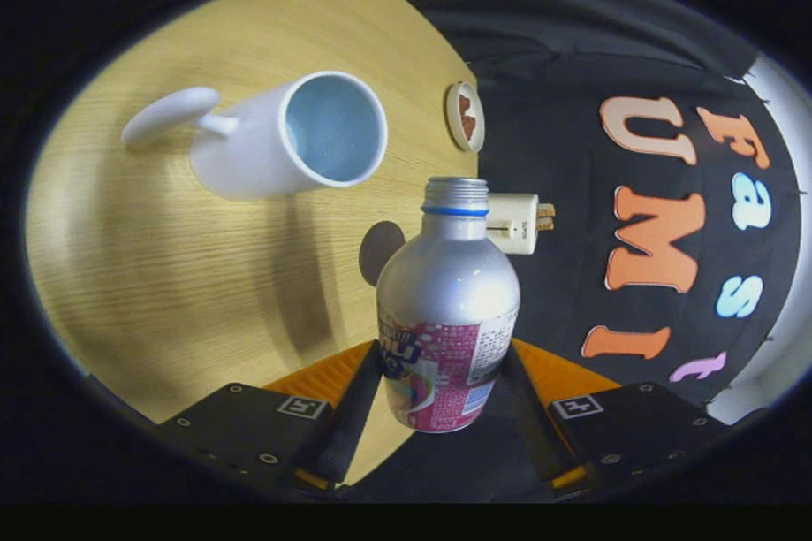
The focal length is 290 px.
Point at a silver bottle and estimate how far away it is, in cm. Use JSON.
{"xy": [447, 304], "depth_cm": 10.5}
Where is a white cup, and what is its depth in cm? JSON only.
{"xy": [276, 140], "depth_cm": 10.2}
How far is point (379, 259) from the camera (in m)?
0.334
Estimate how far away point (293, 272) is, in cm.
20.8
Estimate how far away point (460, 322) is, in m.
0.106
